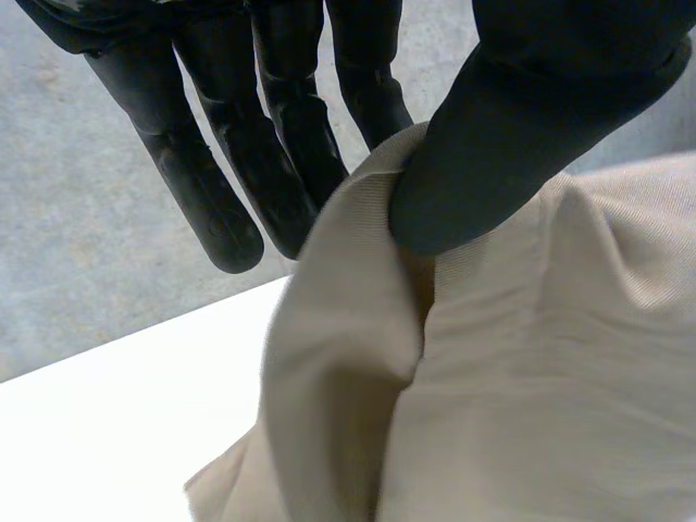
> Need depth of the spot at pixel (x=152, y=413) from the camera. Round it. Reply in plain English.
Seen from the camera, the spot at pixel (x=152, y=413) lies at a depth of 47cm.
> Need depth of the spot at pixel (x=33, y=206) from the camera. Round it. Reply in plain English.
Seen from the camera, the spot at pixel (x=33, y=206) lies at a depth of 63cm.
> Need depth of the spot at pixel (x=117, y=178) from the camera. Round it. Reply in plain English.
Seen from the camera, the spot at pixel (x=117, y=178) lies at a depth of 67cm.
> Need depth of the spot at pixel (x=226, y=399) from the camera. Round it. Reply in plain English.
Seen from the camera, the spot at pixel (x=226, y=399) lies at a depth of 47cm.
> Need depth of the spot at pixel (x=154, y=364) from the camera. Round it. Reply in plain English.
Seen from the camera, the spot at pixel (x=154, y=364) lies at a depth of 59cm.
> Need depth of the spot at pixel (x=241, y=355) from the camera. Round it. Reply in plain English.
Seen from the camera, the spot at pixel (x=241, y=355) lies at a depth of 56cm.
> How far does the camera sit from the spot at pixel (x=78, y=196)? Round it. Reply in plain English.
The estimated depth of the spot at pixel (x=78, y=196) from the camera is 65cm.
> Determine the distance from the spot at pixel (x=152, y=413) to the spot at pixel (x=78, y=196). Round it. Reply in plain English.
Straight-line distance, the spot at pixel (x=152, y=413) to the spot at pixel (x=78, y=196): 38cm.
